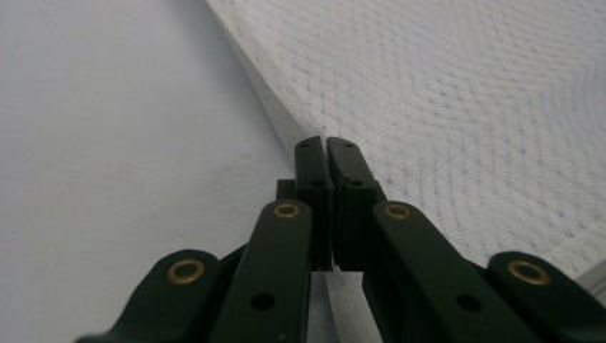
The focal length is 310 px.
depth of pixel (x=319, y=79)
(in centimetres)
About 13.4 cm.

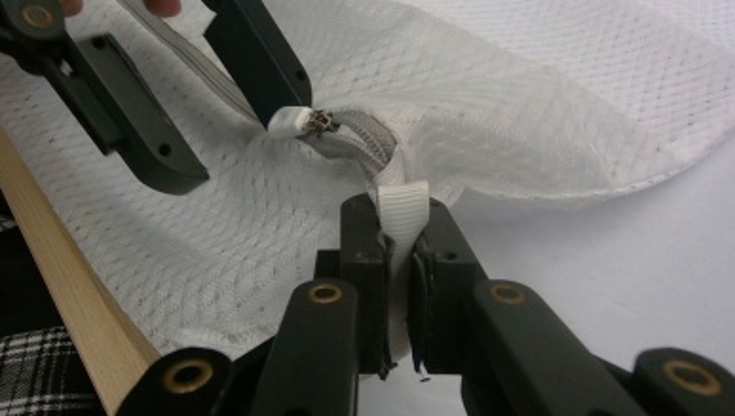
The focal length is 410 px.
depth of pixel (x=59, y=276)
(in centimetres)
About 16.3 cm.

